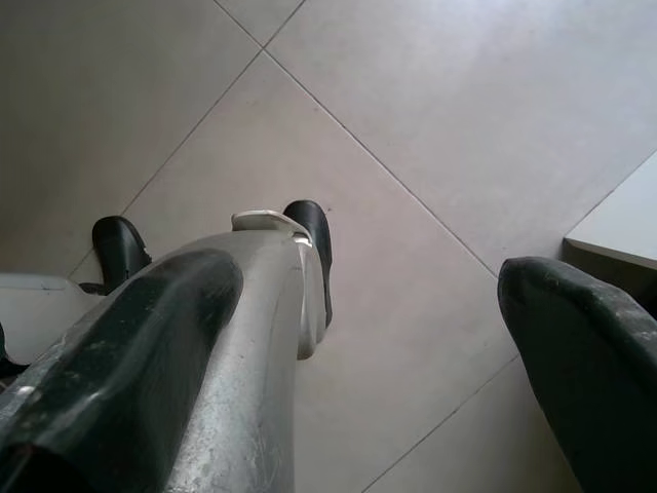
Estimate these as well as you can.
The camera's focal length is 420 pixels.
Give me the depth of point (159,177).
about 62.0 centimeters
Measure how far point (304,62) and point (159,177) are from each other.
about 27.2 centimeters
need distance point (308,387) to point (538,272)
about 62.3 centimeters
distance from camera to point (304,62)?
about 58.6 centimeters
Measured from the camera, is point (538,272) farther than point (308,387)? (yes/no)
no
Tell me: point (208,424) or point (348,47), which is nearer the camera?
point (208,424)
How far away from the viewer does point (549,273) sit?
about 8.4 centimeters
Give me the direct distance from point (348,47) to point (208,424).
about 58.4 centimeters
